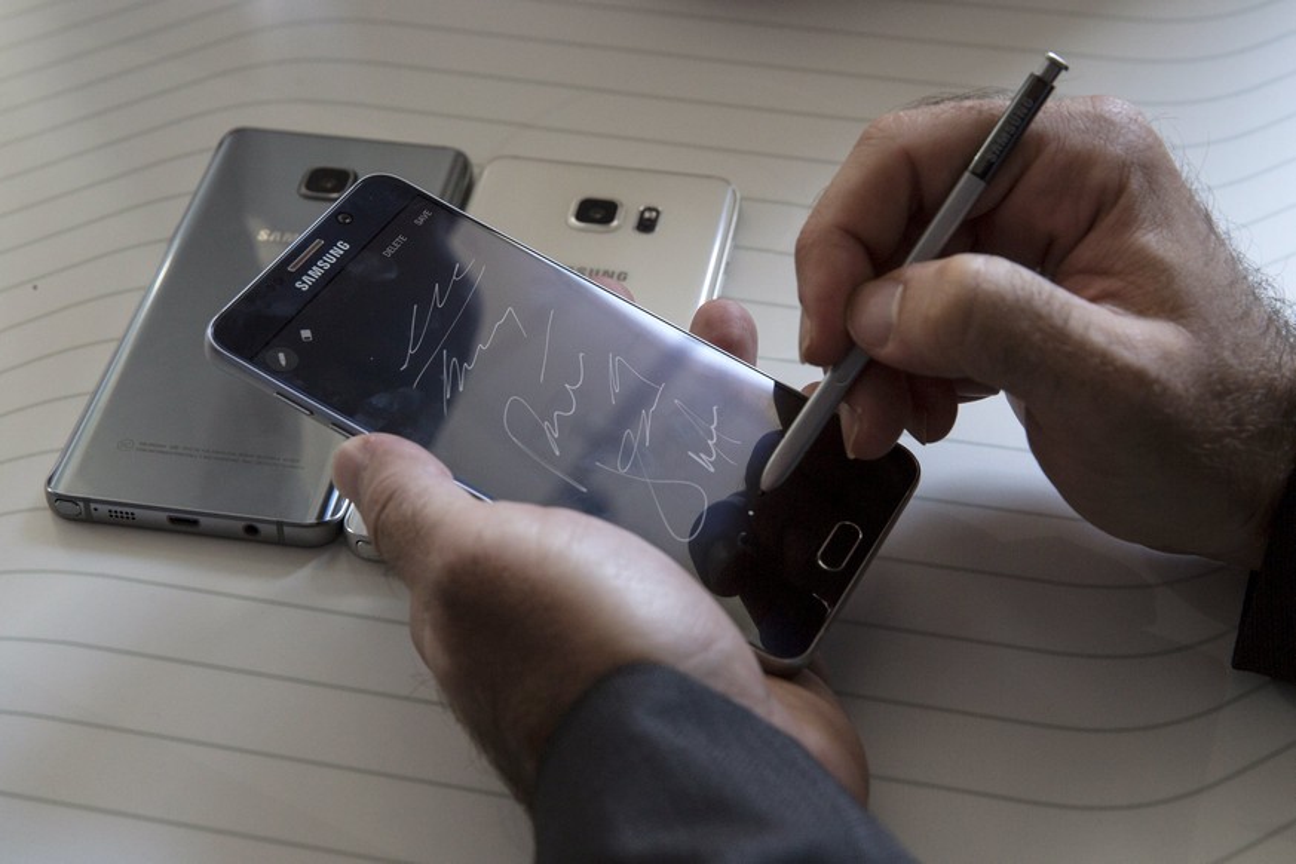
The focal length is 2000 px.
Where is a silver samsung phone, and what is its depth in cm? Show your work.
Position in the image: (564, 401)
Edges: (273, 264), (867, 555)
Span in the image = sqrt((867 - 273)^2 + (555 - 264)^2) = 661 px
True span: about 14.8 cm
Depth = focal length * true span / span in the image = 2000 * 14.8 / 661 = 44.8 cm
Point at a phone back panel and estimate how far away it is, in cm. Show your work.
Position in the image: (198, 406)
Edges: (150, 527), (316, 135)
Span in the image = sqrt((316 - 150)^2 + (527 - 135)^2) = 426 px
True span: about 10.1 cm
Depth = focal length * true span / span in the image = 2000 * 10.1 / 426 = 47.4 cm
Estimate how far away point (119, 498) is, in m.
0.46
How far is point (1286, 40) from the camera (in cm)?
56.7
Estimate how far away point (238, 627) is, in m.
0.45
